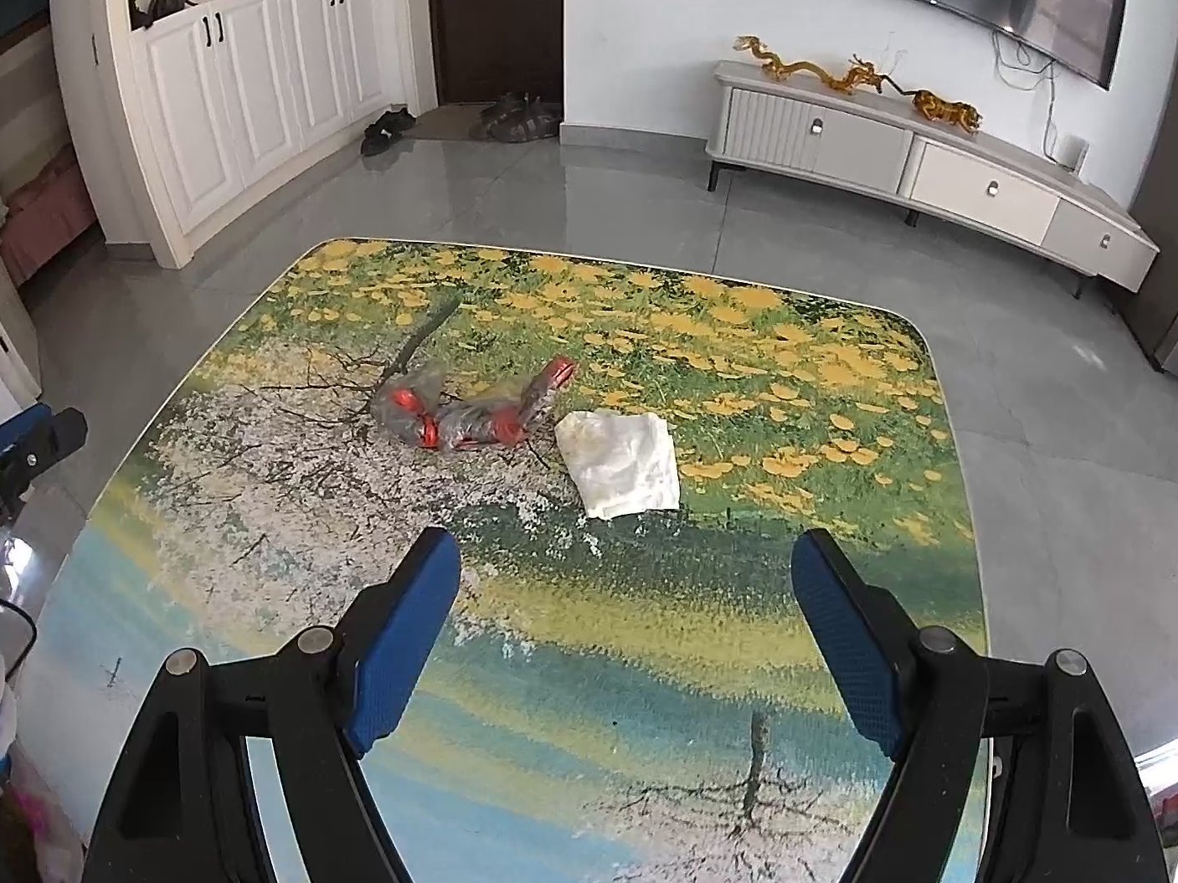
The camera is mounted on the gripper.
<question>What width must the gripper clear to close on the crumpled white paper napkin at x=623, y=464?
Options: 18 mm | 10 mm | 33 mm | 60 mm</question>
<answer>60 mm</answer>
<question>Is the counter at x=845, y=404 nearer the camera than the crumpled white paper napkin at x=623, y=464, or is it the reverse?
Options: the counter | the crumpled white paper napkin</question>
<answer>the crumpled white paper napkin</answer>
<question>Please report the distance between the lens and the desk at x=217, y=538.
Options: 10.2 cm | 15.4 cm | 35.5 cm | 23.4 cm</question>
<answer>23.4 cm</answer>
